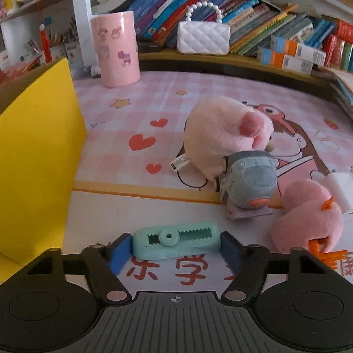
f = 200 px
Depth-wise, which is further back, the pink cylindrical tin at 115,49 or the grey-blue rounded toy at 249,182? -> pink cylindrical tin
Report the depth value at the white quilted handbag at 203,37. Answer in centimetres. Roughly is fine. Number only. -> 39
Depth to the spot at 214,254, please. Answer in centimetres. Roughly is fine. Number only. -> 15
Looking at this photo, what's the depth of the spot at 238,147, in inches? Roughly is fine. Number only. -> 6
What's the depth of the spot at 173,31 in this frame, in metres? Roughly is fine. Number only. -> 0.42
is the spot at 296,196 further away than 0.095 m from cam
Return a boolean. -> True
